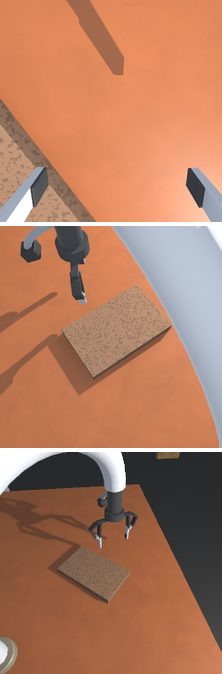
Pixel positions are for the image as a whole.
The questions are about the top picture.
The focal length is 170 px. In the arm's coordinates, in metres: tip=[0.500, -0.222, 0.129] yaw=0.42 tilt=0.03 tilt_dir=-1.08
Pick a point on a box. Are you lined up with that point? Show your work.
Box: at (9, 166)
Spot straight below the gripper: (116, 146)
Gap right in the image ≈ -0.089 m
Gap up in the image ≈ -0.008 m
Image right, in the arm's axes = (cos(yaw), sin(yaw)) = (cos(0.42), sin(0.42)) = (0.913, 0.408)
Image up, in the arm's axes = (-sin(yaw), cos(yaw)) = (-0.408, 0.913)
Move = gap right × image right + gap up × image up = -0.089 × (0.913, 0.408) + (-0.008) × (-0.408, 0.913) = (-0.078, -0.044) m
New position = tip + move = (0.500, -0.222) + (-0.078, -0.044) = (0.422, -0.266) m
Distance to move = √((-0.078)² + (-0.044)²) = 0.090 m
Lined up (within 0.02 m)? 0.090 ≥ 0.02, so no
